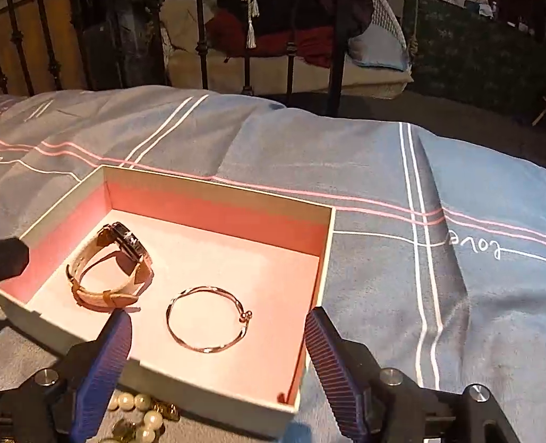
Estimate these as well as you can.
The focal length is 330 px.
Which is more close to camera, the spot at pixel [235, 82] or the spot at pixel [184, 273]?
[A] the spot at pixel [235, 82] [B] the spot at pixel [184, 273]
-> B
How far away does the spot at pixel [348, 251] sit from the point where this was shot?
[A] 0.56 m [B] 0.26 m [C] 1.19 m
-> B
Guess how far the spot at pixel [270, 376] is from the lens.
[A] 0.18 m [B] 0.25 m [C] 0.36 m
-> A
